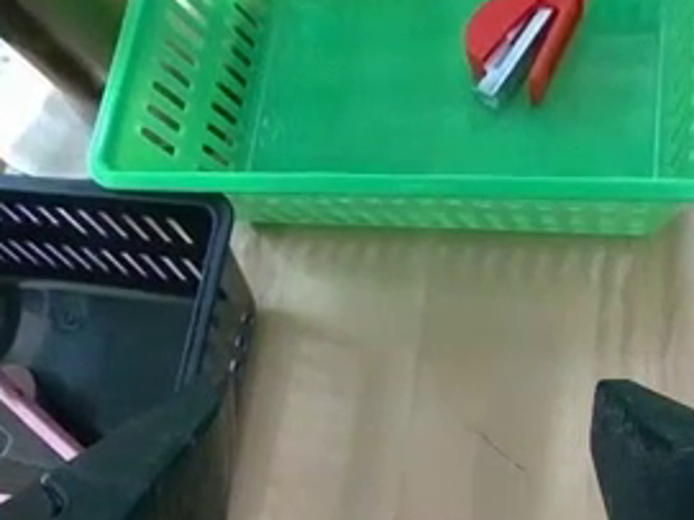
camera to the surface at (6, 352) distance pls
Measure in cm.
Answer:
27.4 centimetres.
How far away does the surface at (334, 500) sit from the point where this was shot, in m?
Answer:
0.228 metres.
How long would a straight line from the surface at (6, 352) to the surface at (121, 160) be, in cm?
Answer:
9.4 centimetres.
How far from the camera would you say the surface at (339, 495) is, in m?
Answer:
0.229 metres.
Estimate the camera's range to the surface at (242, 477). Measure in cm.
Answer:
23.9 centimetres.
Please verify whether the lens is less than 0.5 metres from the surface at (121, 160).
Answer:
Yep.
